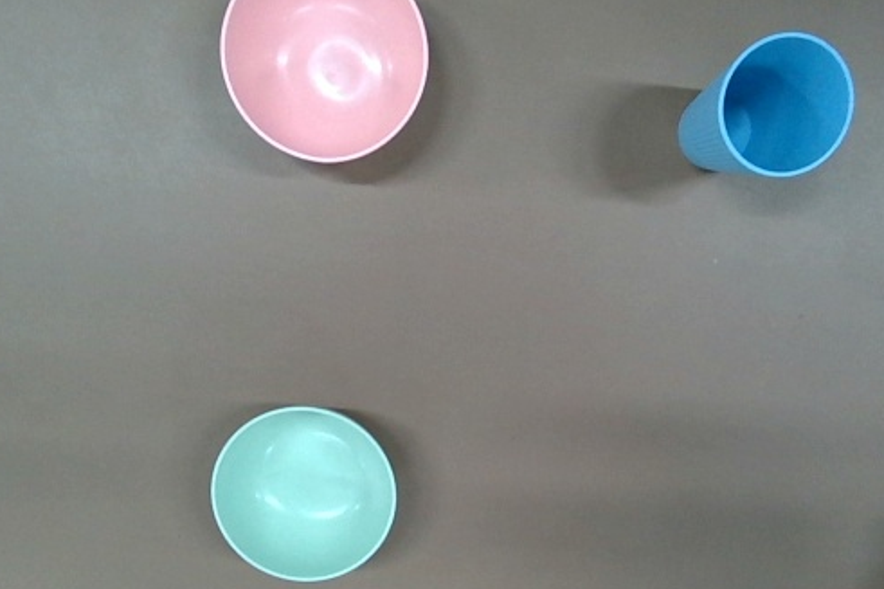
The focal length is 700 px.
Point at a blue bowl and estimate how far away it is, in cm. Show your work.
Pixel: (303, 489)
Endpoints: (211, 494), (395, 494)
Apparent size = 395 - 211 = 184 px
True size: about 13.7 cm
Distance = focal length * true size / apparent size = 700 * 13.7 / 184 = 52.1 cm
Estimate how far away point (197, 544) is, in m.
0.56
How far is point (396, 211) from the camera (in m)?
0.52
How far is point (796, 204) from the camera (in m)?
0.53
